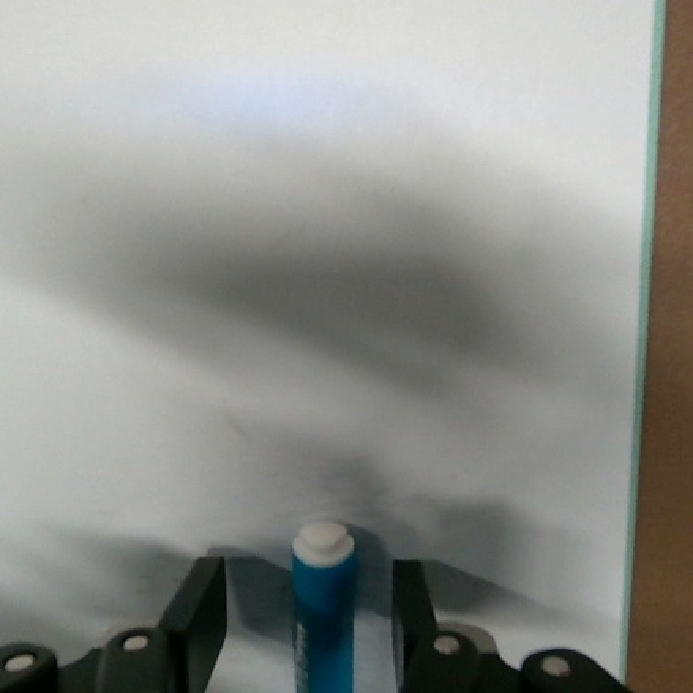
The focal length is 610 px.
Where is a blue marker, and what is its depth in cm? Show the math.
Pixel: (325, 564)
Opposite edges: (294, 636), (352, 636)
Size in the image = 352 − 294 = 58 px
True size ≈ 1.5 cm
Distance = focal length × true size ÷ size in the image = 610 × 1.5 ÷ 58 = 15.8 cm
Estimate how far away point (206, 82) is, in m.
0.130
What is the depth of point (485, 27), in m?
0.125
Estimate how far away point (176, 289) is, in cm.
14.3
